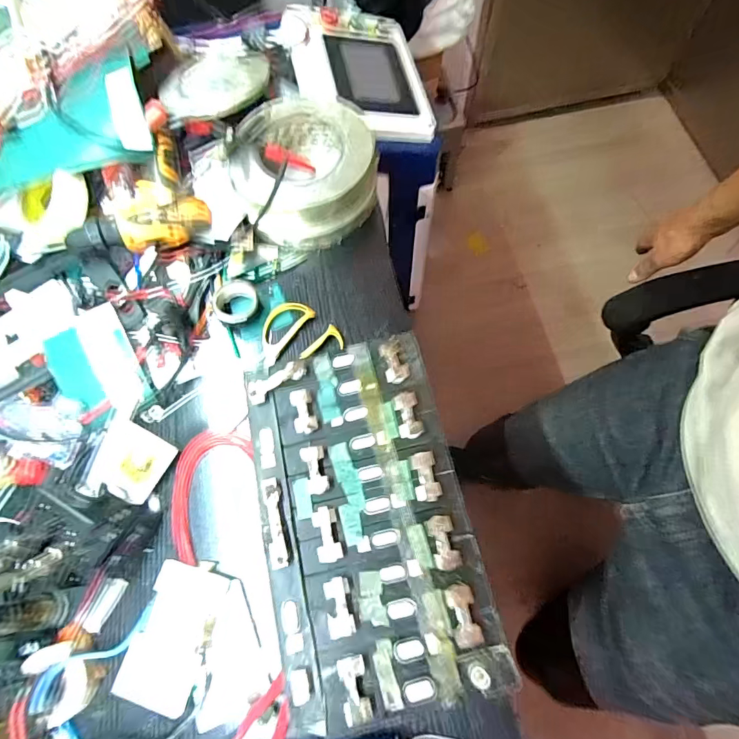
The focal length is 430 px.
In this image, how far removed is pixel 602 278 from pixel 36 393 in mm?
1499

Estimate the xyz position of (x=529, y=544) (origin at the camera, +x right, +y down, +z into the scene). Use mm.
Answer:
(412, 451, 1095)

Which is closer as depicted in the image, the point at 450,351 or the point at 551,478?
the point at 551,478

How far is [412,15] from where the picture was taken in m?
0.996

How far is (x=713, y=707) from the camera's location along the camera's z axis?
0.447 meters

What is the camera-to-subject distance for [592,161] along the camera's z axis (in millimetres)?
1578

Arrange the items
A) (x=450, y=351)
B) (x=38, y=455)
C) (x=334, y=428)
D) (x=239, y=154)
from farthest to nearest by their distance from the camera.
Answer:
(x=450, y=351), (x=239, y=154), (x=38, y=455), (x=334, y=428)

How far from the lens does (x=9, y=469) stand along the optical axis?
491 millimetres

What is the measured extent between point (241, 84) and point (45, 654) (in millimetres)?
750

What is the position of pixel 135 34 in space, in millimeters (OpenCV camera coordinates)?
(-345, -494, 628)

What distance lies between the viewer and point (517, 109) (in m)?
1.618

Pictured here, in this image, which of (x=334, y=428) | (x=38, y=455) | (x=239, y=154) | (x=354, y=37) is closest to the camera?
(x=334, y=428)

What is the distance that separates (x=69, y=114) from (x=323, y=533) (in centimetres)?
62.2

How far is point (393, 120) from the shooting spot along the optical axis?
0.743 m

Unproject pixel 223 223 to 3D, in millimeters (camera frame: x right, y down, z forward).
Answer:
(-206, -205, 600)

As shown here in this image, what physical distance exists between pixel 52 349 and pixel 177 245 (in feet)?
0.664

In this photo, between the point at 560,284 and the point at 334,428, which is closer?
the point at 334,428

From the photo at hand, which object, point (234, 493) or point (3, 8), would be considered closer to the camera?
point (234, 493)

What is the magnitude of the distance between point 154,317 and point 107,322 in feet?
0.192

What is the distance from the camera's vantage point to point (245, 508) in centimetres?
48.7

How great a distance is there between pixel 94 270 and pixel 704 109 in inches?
82.00

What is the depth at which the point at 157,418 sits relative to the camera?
0.514 m

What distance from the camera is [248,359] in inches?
21.30
